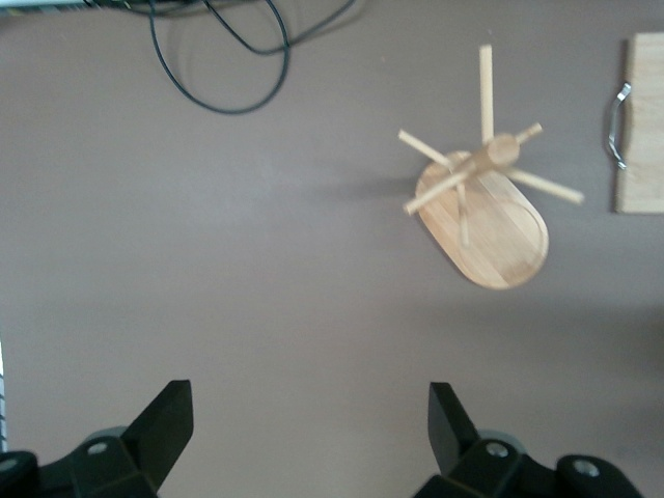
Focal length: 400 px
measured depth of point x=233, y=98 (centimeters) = 62.4
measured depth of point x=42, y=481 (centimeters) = 10.0
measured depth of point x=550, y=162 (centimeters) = 57.7
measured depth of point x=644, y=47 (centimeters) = 53.6
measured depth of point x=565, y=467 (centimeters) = 9.7
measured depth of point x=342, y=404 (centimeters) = 64.4
